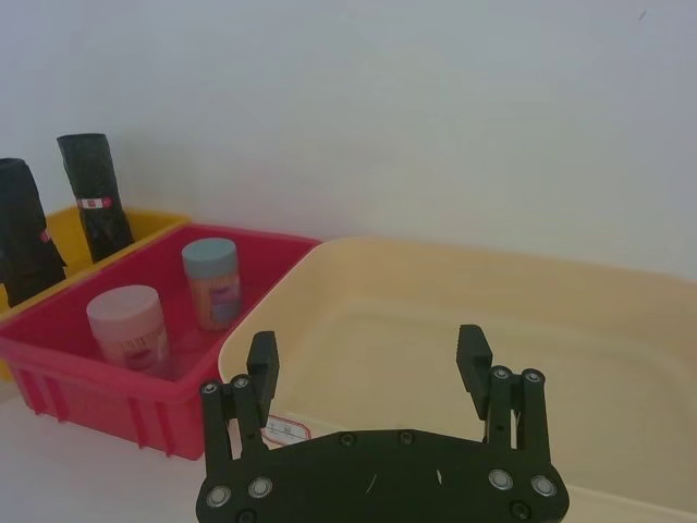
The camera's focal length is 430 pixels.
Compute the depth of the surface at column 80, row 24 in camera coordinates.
18.3 inches
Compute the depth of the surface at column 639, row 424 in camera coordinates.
12.6 inches
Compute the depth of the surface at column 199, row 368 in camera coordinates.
10.7 inches
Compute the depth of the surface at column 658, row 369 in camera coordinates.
14.5 inches
